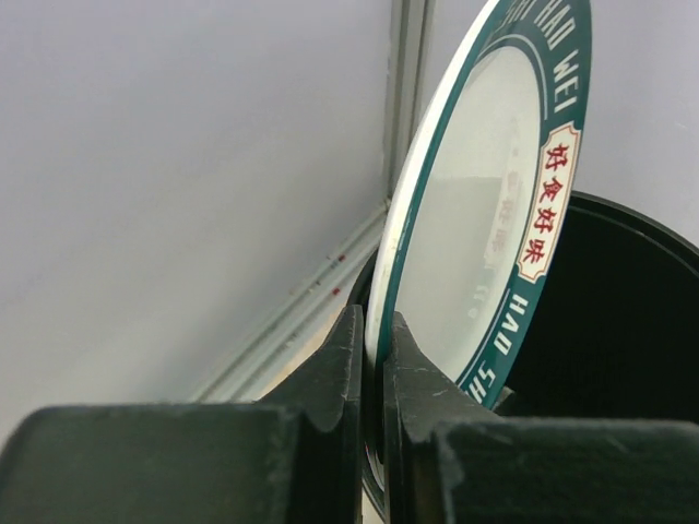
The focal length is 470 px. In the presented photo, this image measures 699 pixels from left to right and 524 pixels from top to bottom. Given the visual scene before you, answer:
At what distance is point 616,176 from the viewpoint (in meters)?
0.457

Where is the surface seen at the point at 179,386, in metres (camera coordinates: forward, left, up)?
(0.506, 0.179, -0.132)

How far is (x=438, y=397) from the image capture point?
80 mm

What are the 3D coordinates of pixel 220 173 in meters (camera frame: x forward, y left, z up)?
(0.380, 0.102, 0.071)

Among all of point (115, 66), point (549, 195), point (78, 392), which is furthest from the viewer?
point (78, 392)

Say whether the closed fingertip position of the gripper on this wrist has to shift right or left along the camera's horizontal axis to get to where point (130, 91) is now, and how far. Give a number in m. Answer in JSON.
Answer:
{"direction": "left", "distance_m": 0.136}

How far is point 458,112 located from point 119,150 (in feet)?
0.744

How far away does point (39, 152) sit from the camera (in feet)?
0.851

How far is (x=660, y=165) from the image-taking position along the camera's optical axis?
0.421m

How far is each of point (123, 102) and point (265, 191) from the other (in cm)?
17.4

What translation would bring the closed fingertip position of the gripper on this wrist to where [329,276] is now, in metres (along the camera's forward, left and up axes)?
(0.457, 0.033, 0.000)

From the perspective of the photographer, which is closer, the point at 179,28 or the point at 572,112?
the point at 572,112

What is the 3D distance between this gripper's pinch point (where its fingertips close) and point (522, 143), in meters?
0.119

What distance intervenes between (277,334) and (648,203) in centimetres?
42.1

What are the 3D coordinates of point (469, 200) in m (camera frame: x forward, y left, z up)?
(0.192, -0.049, 0.025)

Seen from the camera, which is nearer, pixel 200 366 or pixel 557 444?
pixel 557 444

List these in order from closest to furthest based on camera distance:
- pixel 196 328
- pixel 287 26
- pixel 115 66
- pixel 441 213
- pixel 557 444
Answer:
pixel 557 444 → pixel 441 213 → pixel 115 66 → pixel 287 26 → pixel 196 328

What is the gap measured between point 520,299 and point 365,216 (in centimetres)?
41.8

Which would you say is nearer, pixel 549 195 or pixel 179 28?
pixel 549 195

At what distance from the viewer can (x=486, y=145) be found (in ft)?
0.615

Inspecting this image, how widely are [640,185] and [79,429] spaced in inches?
20.49

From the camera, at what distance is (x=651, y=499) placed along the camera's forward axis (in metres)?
0.029

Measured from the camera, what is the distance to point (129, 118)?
11.44 inches

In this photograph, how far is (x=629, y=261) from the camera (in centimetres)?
30.2

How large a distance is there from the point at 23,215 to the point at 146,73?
0.107m

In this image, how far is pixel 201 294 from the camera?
44.9cm

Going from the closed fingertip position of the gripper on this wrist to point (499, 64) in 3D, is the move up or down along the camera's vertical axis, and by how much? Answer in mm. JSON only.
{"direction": "up", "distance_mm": 90}
